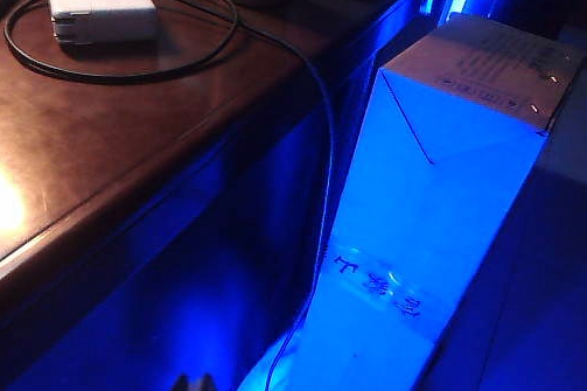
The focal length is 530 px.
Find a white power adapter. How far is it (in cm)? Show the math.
Position in the image: (92, 9)
Endpoints: (51, 11), (156, 9)
Apparent size = √((156 − 51)² + (11 − 9)²) = 105 px
Actual size ≈ 7.8 cm
Distance from the camera = focal length × actual size ÷ apparent size = 530 × 7.8 ÷ 105 = 39.4 cm
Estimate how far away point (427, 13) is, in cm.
70.7
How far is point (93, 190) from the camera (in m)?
0.284
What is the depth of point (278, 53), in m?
0.439
